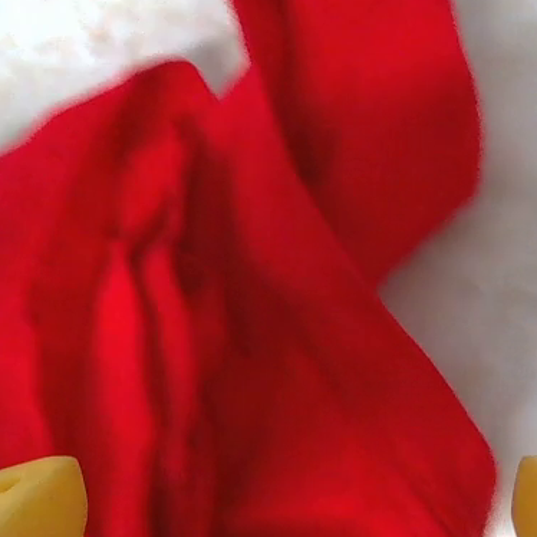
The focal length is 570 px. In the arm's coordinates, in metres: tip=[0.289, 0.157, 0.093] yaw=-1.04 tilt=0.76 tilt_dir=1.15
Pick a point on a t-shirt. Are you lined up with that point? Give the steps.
T-shirt: pixel (267, 395)
Going straight down, the gripper lands at: (407, 439)
Error right in the picture ≈ -0.039 m
Error up in the picture ≈ 0.010 m
Picture right, in the arm's axes = (cos(yaw), sin(yaw)) = (cos(-1.04), sin(-1.04)) = (0.506, -0.862)
Picture up, in the arm's axes = (-sin(yaw), cos(yaw)) = (0.862, 0.506)
Move = error right · picture right + error up · picture up = -0.039 · (0.506, -0.862) + 0.010 · (0.862, 0.506) = (-0.011, 0.039) m
Target = tip + move = (0.289, 0.157) + (-0.011, 0.039) = (0.278, 0.196) m
Distance to move = √((-0.011)² + 0.039²) = 0.041 m
Lined up (within 0.02 m)? 0.041 ≥ 0.02, so no
